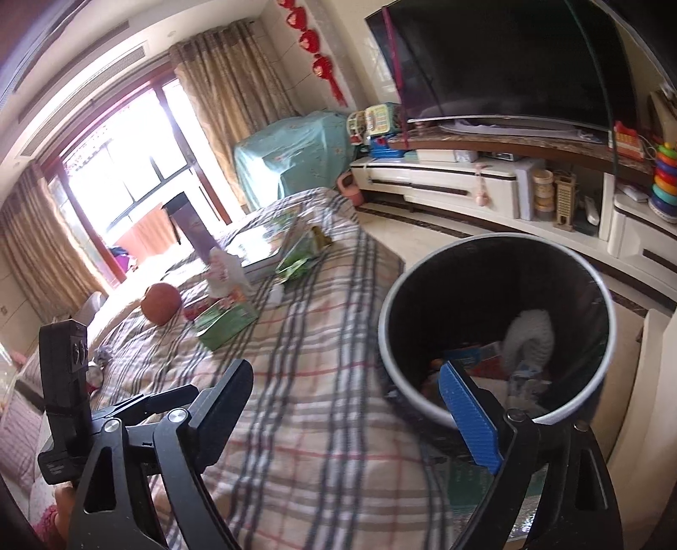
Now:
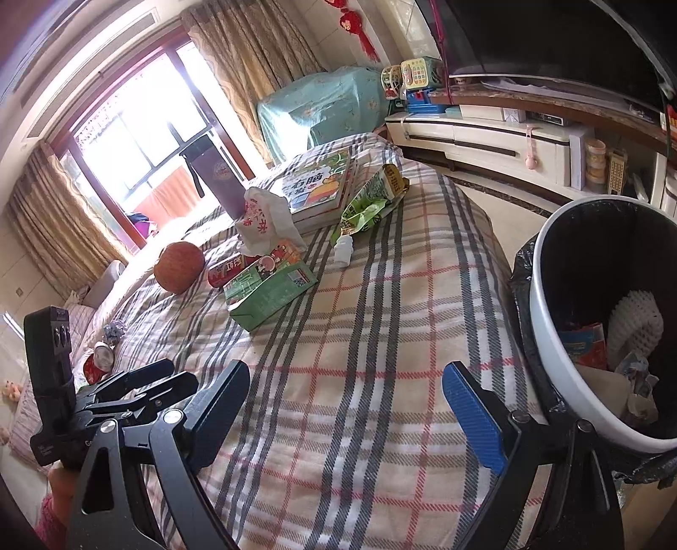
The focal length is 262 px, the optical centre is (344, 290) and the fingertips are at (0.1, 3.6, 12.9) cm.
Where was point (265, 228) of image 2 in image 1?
[225, 277]
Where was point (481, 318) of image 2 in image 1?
[348, 337]
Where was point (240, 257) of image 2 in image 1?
[207, 298]
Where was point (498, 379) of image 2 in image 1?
[350, 374]
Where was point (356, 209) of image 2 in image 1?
[288, 263]
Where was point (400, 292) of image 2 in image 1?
[306, 323]
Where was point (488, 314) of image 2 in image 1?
[353, 335]
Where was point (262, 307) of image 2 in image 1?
[221, 334]
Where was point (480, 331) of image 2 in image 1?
[346, 345]
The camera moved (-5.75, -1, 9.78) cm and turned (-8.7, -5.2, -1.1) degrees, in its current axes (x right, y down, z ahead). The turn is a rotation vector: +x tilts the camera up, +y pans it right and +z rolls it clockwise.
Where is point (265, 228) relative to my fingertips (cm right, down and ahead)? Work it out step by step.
Same point in image 1: (225, 277)
Lens distortion: too large to triangulate
Depth: about 26.6 cm
Right of the camera: about -8.4 cm
Down from the camera: about -6.6 cm
From the fingertips = (right, down, depth) - fingertips = (-8.4, -6.6, 26.6) - (0.1, 3.6, 12.9) = (-8.5, -10.2, 13.7) cm
Between the fingers? no
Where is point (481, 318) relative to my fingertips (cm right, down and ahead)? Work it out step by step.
Same point in image 1: (348, 337)
Lens distortion: too large to triangulate
Depth: about 14.2 cm
Right of the camera: about 8.3 cm
Down from the camera: about 1.7 cm
From the fingertips = (right, down, depth) - fingertips = (8.3, 1.7, 14.2) - (0.1, 3.6, 12.9) = (8.2, -1.9, 1.3) cm
Between the fingers? no
